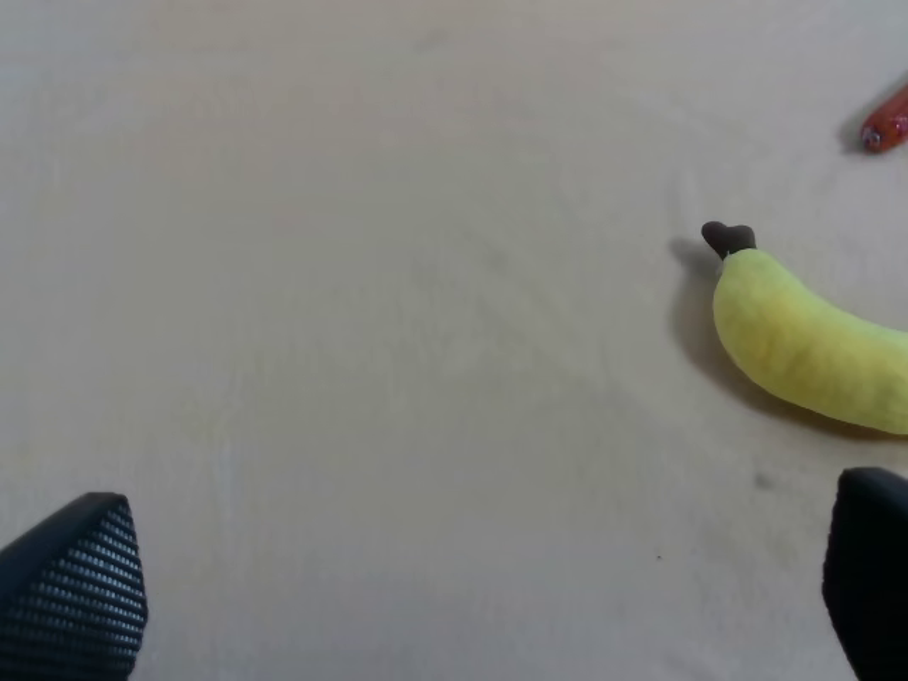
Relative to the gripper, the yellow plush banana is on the right.
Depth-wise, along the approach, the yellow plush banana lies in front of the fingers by 26.0 centimetres.
